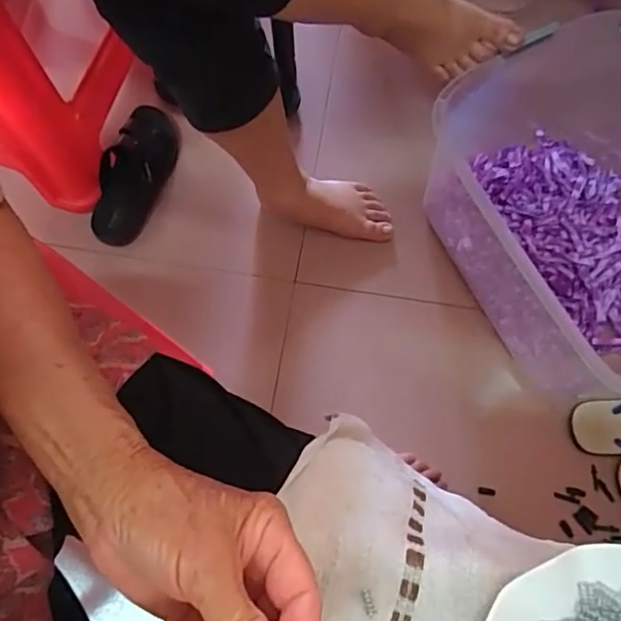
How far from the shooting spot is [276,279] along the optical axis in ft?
3.009

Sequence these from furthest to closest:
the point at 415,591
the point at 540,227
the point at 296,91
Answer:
the point at 296,91
the point at 540,227
the point at 415,591

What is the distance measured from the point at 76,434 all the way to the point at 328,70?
0.750 metres

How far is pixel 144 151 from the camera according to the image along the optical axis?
933mm

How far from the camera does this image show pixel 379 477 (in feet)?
1.304

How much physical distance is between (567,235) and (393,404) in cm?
37.0

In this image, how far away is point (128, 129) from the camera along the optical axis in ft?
3.047

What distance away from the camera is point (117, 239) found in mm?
913

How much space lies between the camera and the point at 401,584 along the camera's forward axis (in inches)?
13.02

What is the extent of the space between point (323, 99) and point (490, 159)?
11.49 inches

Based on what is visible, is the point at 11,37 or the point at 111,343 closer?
the point at 111,343

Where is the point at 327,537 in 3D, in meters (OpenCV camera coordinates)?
(0.011, 0.138, 0.342)

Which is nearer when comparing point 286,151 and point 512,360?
point 286,151

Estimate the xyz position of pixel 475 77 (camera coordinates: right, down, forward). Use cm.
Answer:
(21.4, -30.4, 73.5)

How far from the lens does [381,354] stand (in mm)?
906

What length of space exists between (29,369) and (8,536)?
0.414 feet

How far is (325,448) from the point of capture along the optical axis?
407 mm

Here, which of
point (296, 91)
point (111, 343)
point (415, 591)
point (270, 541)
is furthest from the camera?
point (296, 91)

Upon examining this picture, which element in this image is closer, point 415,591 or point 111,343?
point 415,591

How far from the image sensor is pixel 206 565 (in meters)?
0.243

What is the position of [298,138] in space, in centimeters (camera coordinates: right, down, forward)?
(-2.2, -31.5, 103.7)

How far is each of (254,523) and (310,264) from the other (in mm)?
663

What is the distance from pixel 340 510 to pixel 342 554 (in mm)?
29
